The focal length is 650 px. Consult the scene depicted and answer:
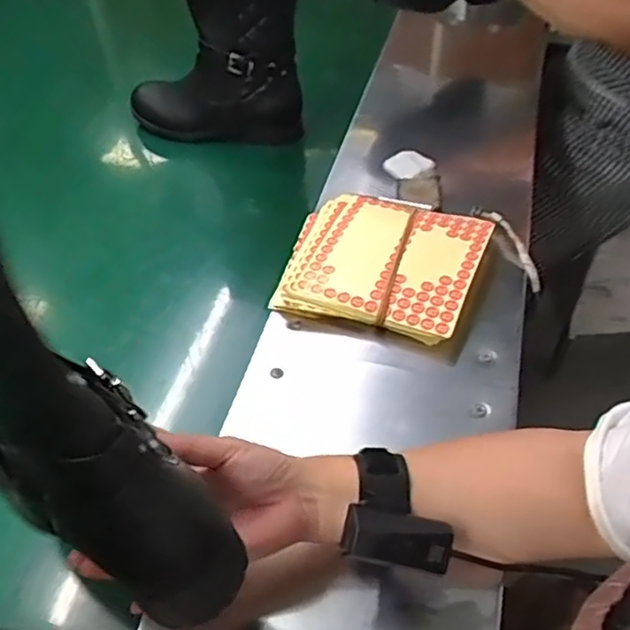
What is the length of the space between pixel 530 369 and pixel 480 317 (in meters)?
0.950

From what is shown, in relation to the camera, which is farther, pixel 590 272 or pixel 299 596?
pixel 590 272

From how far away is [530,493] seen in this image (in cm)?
46.4

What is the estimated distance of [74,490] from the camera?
0.300m

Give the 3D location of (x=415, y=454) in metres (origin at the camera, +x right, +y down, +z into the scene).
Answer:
(0.075, 0.104, 0.486)

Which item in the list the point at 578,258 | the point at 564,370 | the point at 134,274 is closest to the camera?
the point at 134,274

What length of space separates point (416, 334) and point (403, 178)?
0.864 feet

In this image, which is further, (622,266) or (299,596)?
(622,266)

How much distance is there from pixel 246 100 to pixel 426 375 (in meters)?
0.478

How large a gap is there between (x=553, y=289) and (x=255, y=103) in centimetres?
78.5

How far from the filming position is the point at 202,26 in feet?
2.630

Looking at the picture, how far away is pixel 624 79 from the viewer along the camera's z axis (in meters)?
1.064

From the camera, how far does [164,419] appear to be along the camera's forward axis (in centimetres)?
61.3

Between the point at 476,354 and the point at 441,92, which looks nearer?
the point at 476,354

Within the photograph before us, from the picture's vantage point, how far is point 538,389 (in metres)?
1.578

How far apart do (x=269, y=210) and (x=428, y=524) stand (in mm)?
670

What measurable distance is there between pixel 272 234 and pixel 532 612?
0.663 meters

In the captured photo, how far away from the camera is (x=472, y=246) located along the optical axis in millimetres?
679

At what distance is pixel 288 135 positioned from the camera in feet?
2.993

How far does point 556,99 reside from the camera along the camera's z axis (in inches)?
48.26

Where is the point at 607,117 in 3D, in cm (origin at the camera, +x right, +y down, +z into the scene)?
(49.5, -33.5, 110.4)

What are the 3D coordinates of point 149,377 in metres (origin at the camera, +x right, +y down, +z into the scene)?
(-0.170, 0.064, 0.671)

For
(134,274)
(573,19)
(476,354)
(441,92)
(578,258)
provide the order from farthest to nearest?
(578,258), (441,92), (573,19), (134,274), (476,354)
